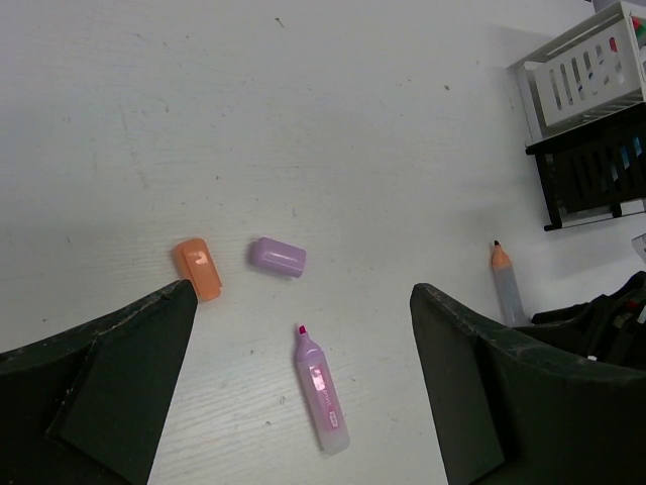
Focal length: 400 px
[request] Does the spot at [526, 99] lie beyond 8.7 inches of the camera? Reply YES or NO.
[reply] YES
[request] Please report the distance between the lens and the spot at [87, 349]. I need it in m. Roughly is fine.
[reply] Approximately 0.08 metres.
